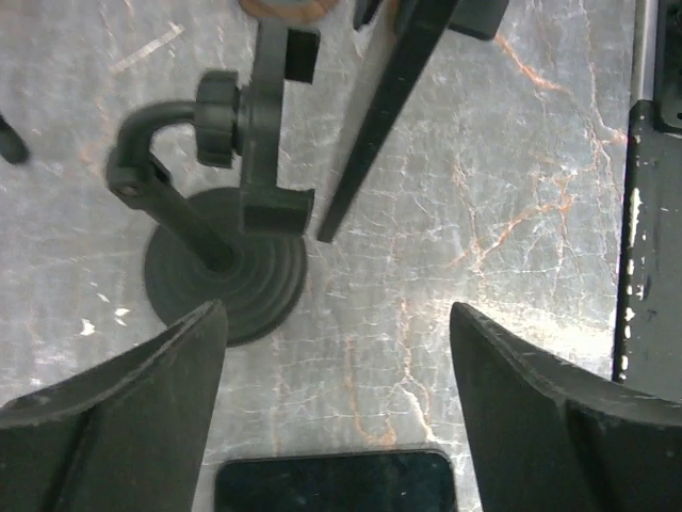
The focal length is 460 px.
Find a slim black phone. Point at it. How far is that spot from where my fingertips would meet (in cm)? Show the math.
Where the fingertips would meet: pixel (340, 315), depth ≈ 14.9 cm
Slim black phone: pixel (384, 480), depth ≈ 27.9 cm
Forward = object depth - fingertip depth = 27.9 - 14.9 = 13.0 cm
Right of the fingertips ≈ 2.5 cm
Down from the fingertips ≈ 11.7 cm
Straight-line distance = √(forward² + right² + down²) = √(13.0² + 2.5² + 11.7²) = 17.7 cm
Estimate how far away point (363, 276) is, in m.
0.322
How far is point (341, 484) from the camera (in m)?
0.279
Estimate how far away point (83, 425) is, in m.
0.063
